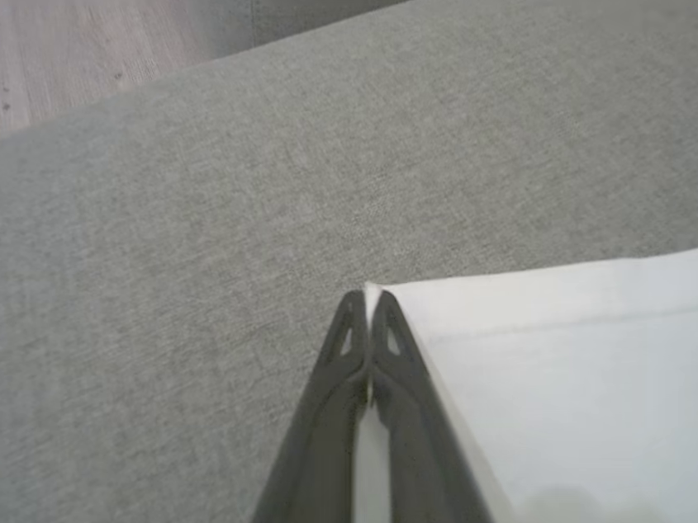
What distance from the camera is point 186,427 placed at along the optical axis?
0.336 ft

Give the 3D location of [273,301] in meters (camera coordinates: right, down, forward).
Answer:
(-0.021, 0.011, 0.114)

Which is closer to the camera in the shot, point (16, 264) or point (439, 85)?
point (16, 264)

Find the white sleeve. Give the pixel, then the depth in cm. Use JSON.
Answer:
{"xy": [624, 381], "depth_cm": 9.7}

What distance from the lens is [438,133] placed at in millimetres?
135

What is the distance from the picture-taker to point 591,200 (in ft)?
0.399

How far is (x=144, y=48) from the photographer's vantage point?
2.025 feet

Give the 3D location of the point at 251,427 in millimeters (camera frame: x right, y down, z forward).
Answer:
(-24, 42, 101)

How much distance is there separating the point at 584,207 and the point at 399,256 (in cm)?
6.0

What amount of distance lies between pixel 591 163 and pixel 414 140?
0.058 metres

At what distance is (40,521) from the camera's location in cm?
9.6

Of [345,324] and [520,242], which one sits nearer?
[345,324]

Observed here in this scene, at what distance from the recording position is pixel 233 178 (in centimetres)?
13.2

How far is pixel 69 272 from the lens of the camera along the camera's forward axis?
0.398 feet

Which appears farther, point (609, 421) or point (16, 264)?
point (16, 264)

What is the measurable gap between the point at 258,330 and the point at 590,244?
0.326 feet

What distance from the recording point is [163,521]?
3.73 inches

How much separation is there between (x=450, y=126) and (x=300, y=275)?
0.072 metres
